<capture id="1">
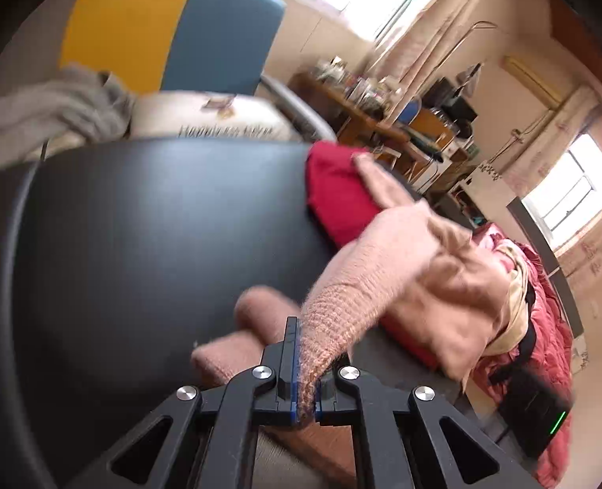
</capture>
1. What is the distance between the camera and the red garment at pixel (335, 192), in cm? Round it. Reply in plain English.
Roughly 40 cm from the viewpoint.
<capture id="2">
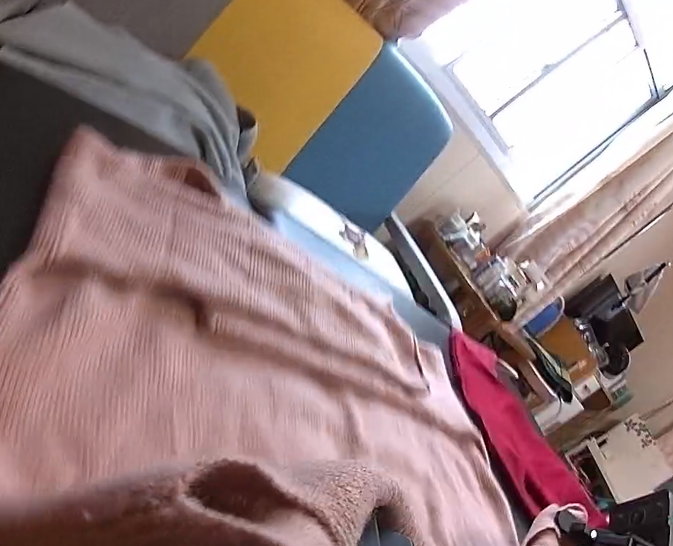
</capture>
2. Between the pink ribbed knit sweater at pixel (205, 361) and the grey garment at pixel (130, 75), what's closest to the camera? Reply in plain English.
Should be the pink ribbed knit sweater.
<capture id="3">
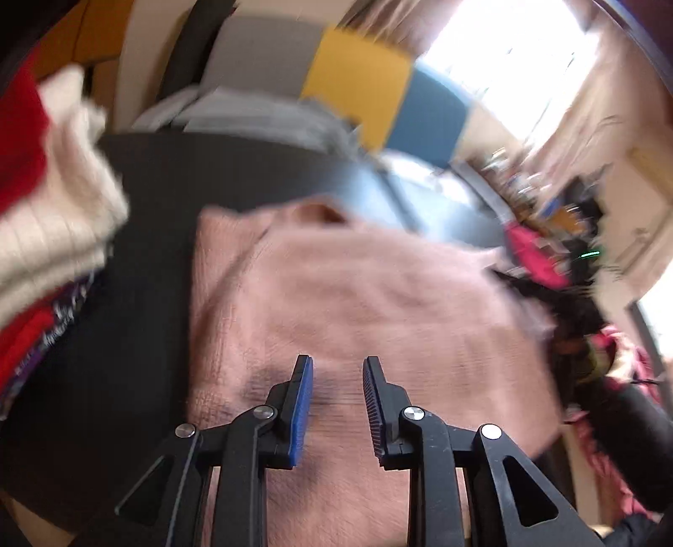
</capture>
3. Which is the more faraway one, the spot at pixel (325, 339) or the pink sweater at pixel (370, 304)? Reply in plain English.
the pink sweater at pixel (370, 304)
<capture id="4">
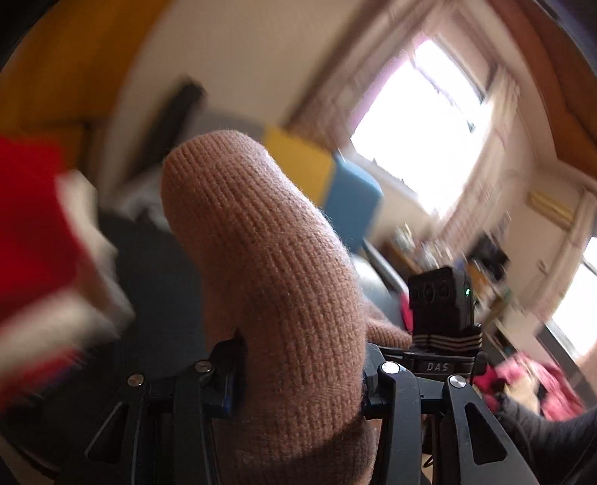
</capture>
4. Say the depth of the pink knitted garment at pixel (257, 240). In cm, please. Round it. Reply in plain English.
About 8 cm.
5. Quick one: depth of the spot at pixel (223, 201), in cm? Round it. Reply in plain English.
9 cm or so.
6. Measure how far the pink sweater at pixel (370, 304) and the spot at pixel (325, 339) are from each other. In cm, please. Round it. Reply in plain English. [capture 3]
Somewhere around 5 cm.
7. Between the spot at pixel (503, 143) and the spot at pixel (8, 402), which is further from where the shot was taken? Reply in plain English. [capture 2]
Farther: the spot at pixel (503, 143)
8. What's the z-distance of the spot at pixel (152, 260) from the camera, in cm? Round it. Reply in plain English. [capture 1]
It's 20 cm away.
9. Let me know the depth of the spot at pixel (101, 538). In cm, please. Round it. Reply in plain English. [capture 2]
Looks like 8 cm.
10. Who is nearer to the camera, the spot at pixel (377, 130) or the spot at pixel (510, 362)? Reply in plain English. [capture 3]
Going with the spot at pixel (510, 362).
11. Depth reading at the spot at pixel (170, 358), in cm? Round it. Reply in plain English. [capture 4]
Estimated at 26 cm.
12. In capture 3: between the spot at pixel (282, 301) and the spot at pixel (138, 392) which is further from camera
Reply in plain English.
The spot at pixel (282, 301) is further away.
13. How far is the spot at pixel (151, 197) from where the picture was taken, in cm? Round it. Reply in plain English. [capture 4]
Close to 75 cm.
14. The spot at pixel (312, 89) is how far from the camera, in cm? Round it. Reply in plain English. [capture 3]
71 cm.
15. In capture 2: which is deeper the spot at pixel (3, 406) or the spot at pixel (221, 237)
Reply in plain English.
The spot at pixel (221, 237), it's more distant.
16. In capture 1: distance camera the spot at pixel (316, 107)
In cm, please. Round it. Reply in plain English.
The depth is 134 cm.
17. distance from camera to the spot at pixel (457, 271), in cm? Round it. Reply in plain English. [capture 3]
25 cm or so.
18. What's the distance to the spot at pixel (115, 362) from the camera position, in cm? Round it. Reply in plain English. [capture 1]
Maybe 13 cm.
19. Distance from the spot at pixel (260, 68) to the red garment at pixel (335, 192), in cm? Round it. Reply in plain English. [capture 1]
Just about 71 cm.
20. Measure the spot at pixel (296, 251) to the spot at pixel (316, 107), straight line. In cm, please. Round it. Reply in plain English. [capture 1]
136 cm
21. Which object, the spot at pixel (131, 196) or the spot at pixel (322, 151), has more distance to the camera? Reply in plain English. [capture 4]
That's the spot at pixel (322, 151).
